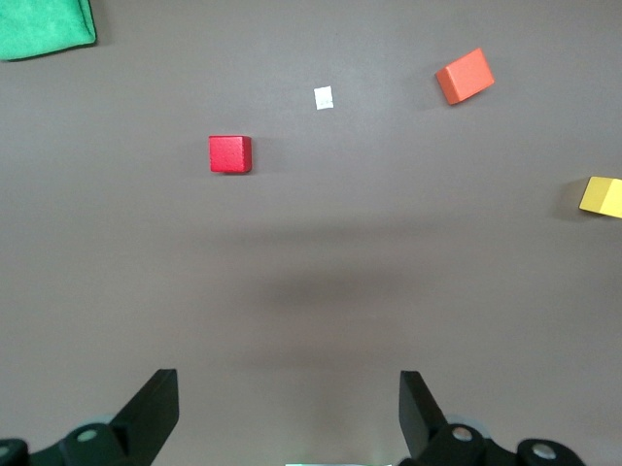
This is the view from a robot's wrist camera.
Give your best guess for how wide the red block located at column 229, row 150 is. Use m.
0.058
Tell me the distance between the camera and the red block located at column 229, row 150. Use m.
0.520
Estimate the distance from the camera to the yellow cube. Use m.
0.519
